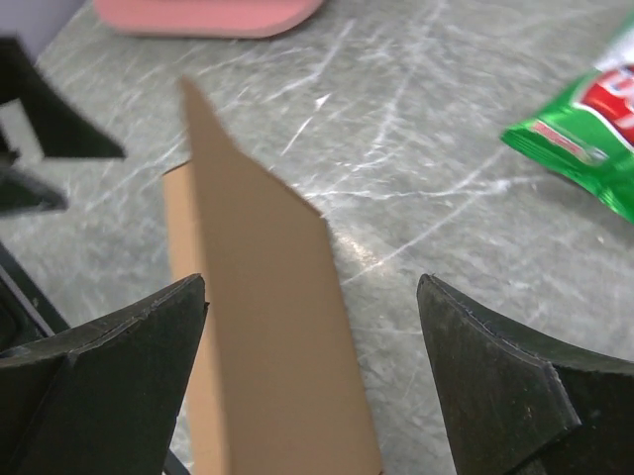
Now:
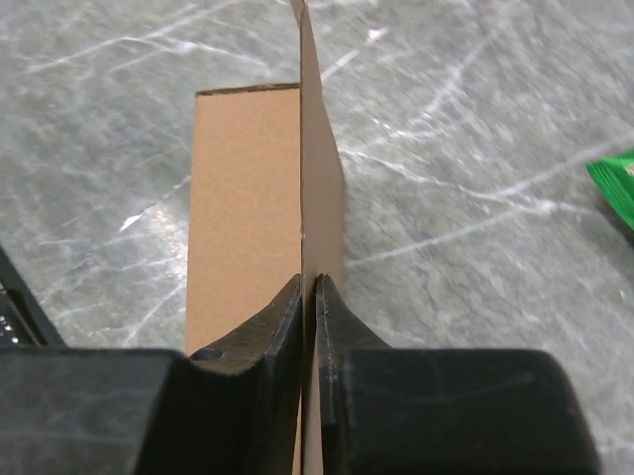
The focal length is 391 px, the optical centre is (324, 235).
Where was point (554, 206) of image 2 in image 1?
[508, 182]
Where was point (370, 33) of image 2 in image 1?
[317, 101]
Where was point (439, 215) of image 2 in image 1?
[409, 220]
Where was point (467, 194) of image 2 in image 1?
[428, 196]
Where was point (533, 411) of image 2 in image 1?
on the gripper
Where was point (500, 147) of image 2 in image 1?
[445, 150]
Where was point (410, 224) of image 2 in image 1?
[387, 235]
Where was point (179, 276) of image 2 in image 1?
hidden
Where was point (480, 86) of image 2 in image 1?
[414, 109]
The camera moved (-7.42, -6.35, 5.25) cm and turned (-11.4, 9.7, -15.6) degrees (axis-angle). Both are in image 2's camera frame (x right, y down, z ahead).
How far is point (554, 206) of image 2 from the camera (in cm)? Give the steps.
Same point in image 1: (508, 182)
Lens distortion: small
Corrected for the turn = (508, 182) rotated by (11.4, -9.7, 15.6) degrees = (455, 149)
Shift in x = 455 - 554 = -99 px
Pixels from centre = 455 - 324 = 131 px
Depth = (focal length * move right - pixels from centre * move ahead) / shift = (391 * (-7.42) - 131 * 5.25) / (-99) = (-2901.22 - 687.75) / (-99) = -3588.97 / (-99) = 36.3 cm
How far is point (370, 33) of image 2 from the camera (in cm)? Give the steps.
Same point in image 1: (317, 101)
Lens distortion: small
Corrected for the turn = (317, 101) rotated by (11.4, -9.7, 15.6) degrees = (299, -1)
Shift in x = 299 - 370 = -71 px
Pixels from centre = 299 - 324 = -25 px
Depth = (focal length * move right - pixels from centre * move ahead) / shift = (391 * (-7.42) - (-25) * 5.25) / (-71) = (-2901.22 - (-131.25)) / (-71) = -2769.97 / (-71) = 39.0 cm
